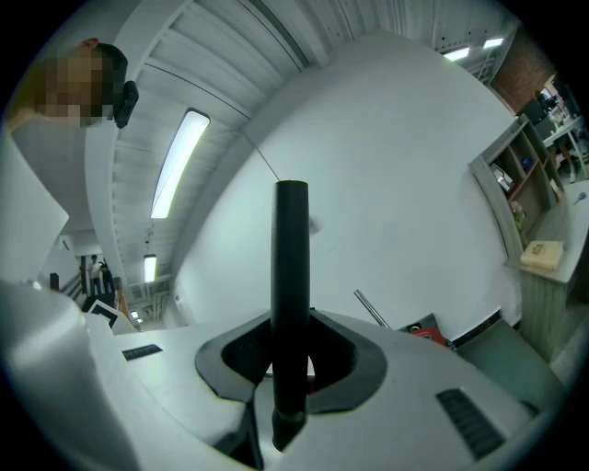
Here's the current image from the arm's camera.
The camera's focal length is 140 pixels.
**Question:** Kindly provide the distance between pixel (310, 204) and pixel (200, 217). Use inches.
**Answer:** About 64.0 inches.

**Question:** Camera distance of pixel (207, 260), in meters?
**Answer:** Roughly 1.666 meters from the viewpoint.

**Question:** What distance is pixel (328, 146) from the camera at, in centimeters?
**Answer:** 83.8 centimeters or so.

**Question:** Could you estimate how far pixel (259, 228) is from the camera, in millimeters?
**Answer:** Roughly 1167 millimeters from the viewpoint.

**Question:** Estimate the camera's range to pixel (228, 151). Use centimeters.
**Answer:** Roughly 135.2 centimeters.

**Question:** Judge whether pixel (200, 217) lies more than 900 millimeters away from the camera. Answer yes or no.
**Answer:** yes

